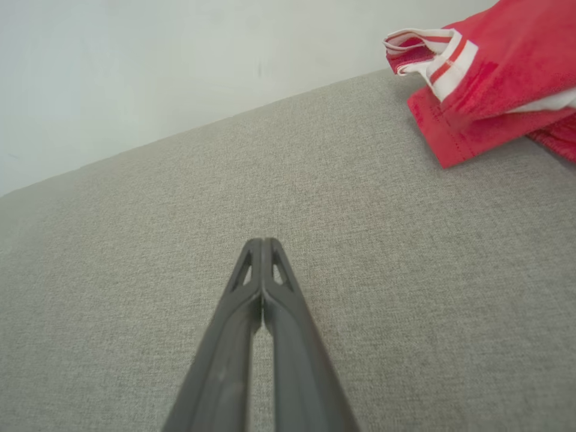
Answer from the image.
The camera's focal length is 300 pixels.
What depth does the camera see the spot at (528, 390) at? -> 0.108 meters
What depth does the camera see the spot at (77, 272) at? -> 0.220 meters
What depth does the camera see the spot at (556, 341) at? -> 0.115 meters
